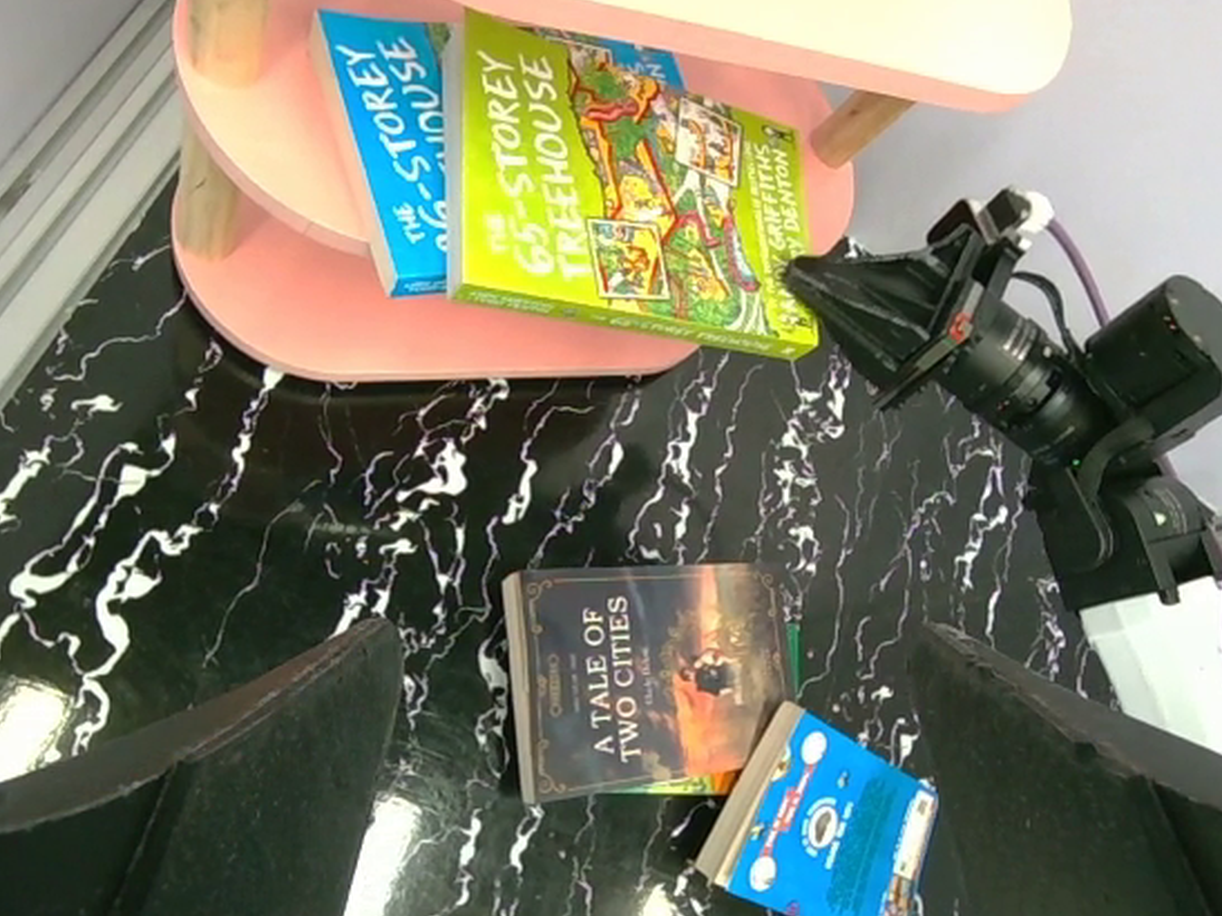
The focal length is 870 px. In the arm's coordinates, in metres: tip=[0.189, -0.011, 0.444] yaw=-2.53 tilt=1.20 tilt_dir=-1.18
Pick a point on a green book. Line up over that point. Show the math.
Green book: pixel (622, 199)
Spot straight below the gripper: (311, 733)
Offset right in the image ~ 0.083 m
Offset up in the image ~ 0.247 m
Image right, in the arm's axes = (cos(yaw), sin(yaw)) = (cos(-2.53), sin(-2.53)) = (-0.819, -0.574)
Image up, in the arm's axes = (-sin(yaw), cos(yaw)) = (0.574, -0.819)
Move = offset right * image right + offset up * image up = 0.083 * (-0.819, -0.574) + 0.247 * (0.574, -0.819) = (0.074, -0.250) m
Target = tip + move = (0.189, -0.011) + (0.074, -0.250) = (0.263, -0.261) m
Length of the move = sqrt(0.074**2 + (-0.250)**2) = 0.261 m
Lined up before the move (within 0.02 m)? 0.261 >= 0.02, so no
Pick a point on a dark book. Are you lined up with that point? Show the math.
Dark book: pixel (648, 669)
Spot straight below the gripper: (311, 733)
Offset right in the image ~ 0.205 m
Offset up in the image ~ 0.048 m
Image right, in the arm's axes = (cos(yaw), sin(yaw)) = (cos(-2.53), sin(-2.53)) = (-0.819, -0.574)
Image up, in the arm's axes = (-sin(yaw), cos(yaw)) = (0.574, -0.819)
Move = offset right * image right + offset up * image up = 0.205 * (-0.819, -0.574) + 0.048 * (0.574, -0.819) = (-0.140, -0.157) m
Target = tip + move = (0.189, -0.011) + (-0.140, -0.157) = (0.049, -0.168) m
Length of the move = sqrt((-0.140)**2 + (-0.157)**2) = 0.210 m
Lined up (within 0.02 m)? 0.210 >= 0.02, so no
